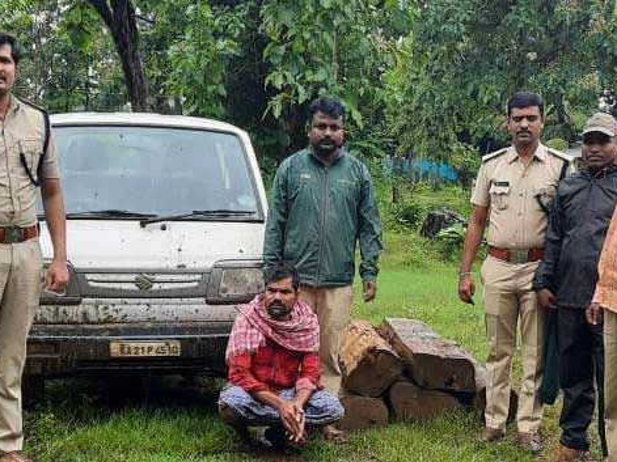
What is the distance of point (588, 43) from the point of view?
15226 mm

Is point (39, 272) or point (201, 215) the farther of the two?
point (201, 215)

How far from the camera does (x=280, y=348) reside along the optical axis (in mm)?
4522

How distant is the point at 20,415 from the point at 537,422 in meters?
2.78

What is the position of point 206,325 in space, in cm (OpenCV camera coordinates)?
(-56, 51, 475)

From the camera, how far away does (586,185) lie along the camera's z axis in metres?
4.63

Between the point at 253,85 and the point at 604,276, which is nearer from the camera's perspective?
the point at 604,276

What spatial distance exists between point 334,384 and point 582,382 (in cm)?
132

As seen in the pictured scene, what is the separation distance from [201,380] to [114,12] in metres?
4.47

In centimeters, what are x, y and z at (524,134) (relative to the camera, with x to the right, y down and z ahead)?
(119, -54, 492)

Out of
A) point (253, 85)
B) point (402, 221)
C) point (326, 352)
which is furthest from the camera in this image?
point (402, 221)

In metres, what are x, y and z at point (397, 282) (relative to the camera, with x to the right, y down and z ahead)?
(1.23, 0.71, 12.17)

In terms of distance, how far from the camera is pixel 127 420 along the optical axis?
491 cm

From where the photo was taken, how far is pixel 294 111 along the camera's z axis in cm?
975

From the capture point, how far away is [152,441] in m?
4.58

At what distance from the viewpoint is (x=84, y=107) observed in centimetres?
2847

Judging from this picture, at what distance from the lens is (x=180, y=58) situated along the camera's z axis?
7447 mm

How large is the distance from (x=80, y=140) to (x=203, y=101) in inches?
119

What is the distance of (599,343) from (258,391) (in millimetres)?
1775

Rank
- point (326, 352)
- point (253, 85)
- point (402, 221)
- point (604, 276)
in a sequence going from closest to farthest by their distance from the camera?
point (604, 276)
point (326, 352)
point (253, 85)
point (402, 221)

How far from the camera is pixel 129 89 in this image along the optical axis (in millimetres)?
9331

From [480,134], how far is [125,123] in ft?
46.5
